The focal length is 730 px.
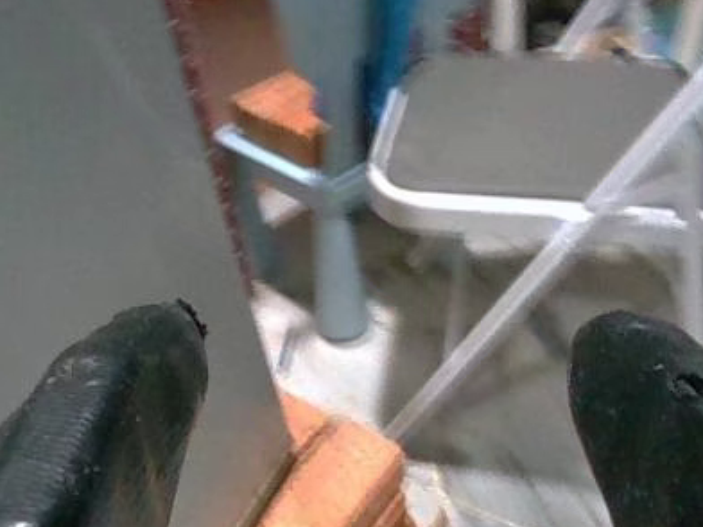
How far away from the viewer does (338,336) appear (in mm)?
1189

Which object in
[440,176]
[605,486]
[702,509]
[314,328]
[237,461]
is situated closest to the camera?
[702,509]

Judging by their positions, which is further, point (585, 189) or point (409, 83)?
point (409, 83)

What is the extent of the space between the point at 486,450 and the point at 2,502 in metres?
0.993

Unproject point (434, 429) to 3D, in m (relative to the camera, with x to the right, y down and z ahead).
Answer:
(0.117, 0.238, 1.032)

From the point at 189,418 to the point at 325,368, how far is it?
105.9cm

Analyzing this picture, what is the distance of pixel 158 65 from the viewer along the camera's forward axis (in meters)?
0.495

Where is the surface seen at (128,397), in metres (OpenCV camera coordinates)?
(-0.022, 0.013, 0.072)

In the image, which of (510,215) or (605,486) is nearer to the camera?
(605,486)

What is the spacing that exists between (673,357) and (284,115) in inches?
40.84

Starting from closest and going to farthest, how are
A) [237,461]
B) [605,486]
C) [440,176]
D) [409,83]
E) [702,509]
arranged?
[702,509]
[605,486]
[237,461]
[440,176]
[409,83]

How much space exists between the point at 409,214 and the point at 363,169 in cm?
28.3

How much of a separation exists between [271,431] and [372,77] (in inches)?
19.31

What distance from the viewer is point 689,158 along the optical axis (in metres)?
0.672

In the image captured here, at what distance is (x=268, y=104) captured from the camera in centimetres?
111.8

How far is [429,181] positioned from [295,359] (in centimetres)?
47.2

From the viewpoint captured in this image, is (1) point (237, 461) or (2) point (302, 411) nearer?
(1) point (237, 461)

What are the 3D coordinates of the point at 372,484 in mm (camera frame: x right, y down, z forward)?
(21, 240, 777)

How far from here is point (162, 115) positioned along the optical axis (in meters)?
0.506

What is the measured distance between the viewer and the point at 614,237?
0.754 metres

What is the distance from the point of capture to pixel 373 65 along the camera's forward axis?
969 millimetres

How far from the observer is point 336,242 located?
3.629 ft

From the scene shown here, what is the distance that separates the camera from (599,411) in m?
0.095
